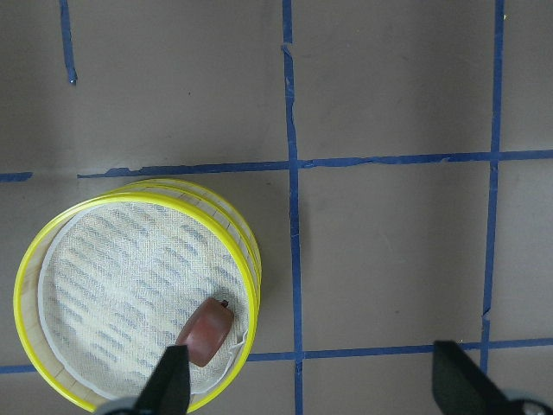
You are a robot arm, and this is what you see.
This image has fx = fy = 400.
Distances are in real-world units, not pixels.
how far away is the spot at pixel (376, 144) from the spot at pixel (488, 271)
0.211 m
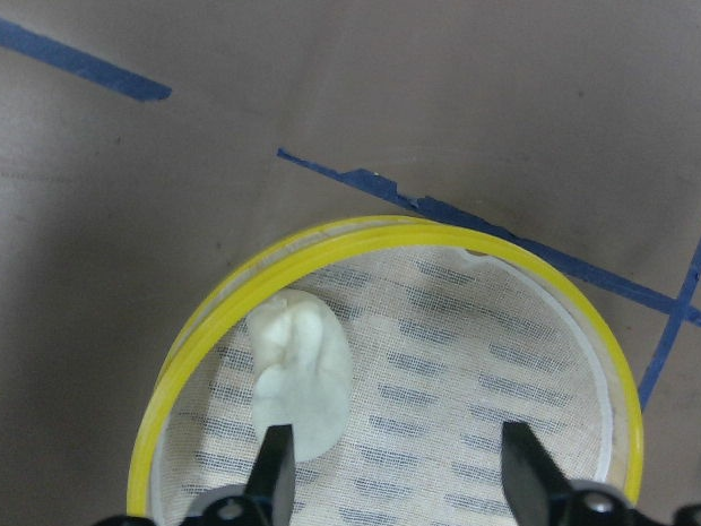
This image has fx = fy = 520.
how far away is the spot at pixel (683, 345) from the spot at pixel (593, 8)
0.200 m
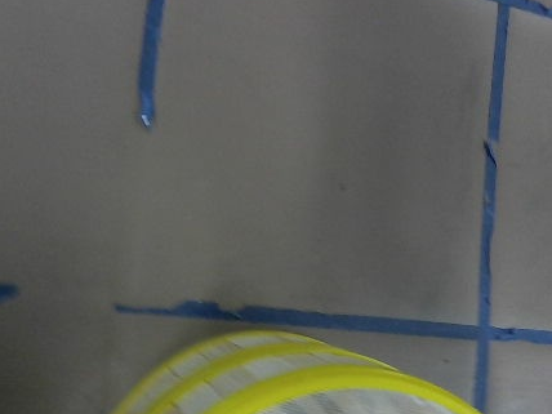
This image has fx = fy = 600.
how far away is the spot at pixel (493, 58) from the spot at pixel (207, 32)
0.219 m
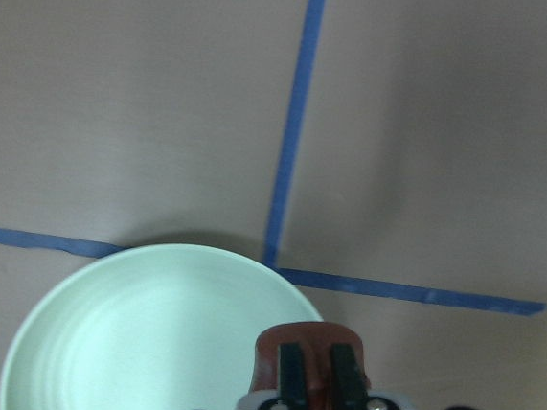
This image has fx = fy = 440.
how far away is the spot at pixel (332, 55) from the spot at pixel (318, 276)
0.139 m
